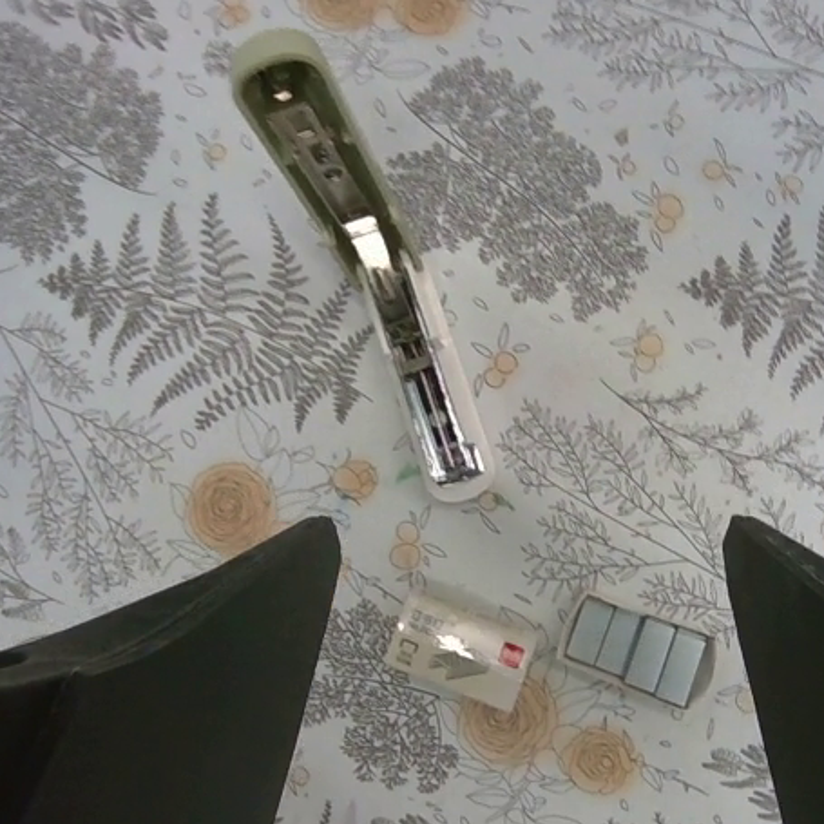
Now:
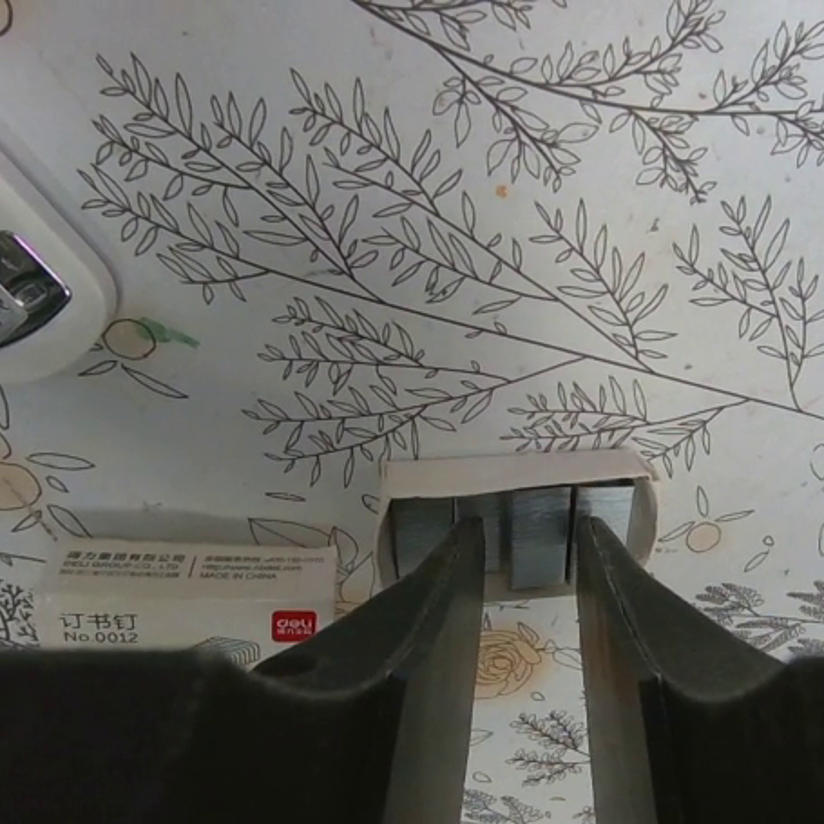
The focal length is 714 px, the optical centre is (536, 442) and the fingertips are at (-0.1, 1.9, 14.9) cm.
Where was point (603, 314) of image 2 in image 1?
[699, 540]
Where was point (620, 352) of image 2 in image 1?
[705, 562]
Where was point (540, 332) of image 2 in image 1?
[666, 541]
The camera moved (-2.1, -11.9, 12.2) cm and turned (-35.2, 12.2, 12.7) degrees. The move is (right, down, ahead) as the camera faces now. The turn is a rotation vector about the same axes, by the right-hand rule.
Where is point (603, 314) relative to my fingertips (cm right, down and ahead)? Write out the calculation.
Match in image 1: (699, 540)
Lens distortion: small
Corrected for the turn = (699, 540) rotated by (35.2, -12.2, -12.7) degrees = (517, 51)
Parallax in y = 51 − 314 = -263 px
Pixels from centre = 51 − 442 = -391 px
Depth = (focal length × move down − pixels from centre × move ahead) / parallax = (714 × (-11.9) − (-391) × 12.2) / (-263) = (-8496.6 − (-4770.2)) / (-263) = -3726.4 / (-263) = 14.2 cm
Right of the camera = (x − centre x) × depth / focal length = (603 − 536) × 14.2 / 714 = 1.3 cm
Down from the camera = (y − centre y) × depth / focal length = (314 − 442) × 14.2 / 714 = -2.5 cm
Offset = (right, down, depth) − fingertips = (1.3, -2.5, 14.2) − (-0.1, 1.9, 14.9) = (1.4, -4.4, -0.7) cm
Would closing now pinch that exact spot? no
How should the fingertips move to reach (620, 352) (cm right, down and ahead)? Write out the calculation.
Match in image 1: (705, 562)
Lens distortion: small
Corrected for the turn = (705, 562) rotated by (35.2, -12.2, -12.7) degrees = (527, 77)
Parallax in y = 77 − 352 = -275 px
Pixels from centre = 77 − 442 = -365 px
Depth = (focal length × move down − pixels from centre × move ahead) / parallax = (714 × (-11.9) − (-365) × 12.2) / (-275) = (-8496.6 − (-4453)) / (-275) = -4043.6 / (-275) = 14.7 cm
Right of the camera = (x − centre x) × depth / focal length = (620 − 536) × 14.7 / 714 = 1.7 cm
Down from the camera = (y − centre y) × depth / focal length = (352 − 442) × 14.7 / 714 = -1.9 cm
Offset = (right, down, depth) − fingertips = (1.7, -1.9, 14.7) − (-0.1, 1.9, 14.9) = (1.8, -3.8, -0.2) cm
Would closing now pinch that exact spot? no
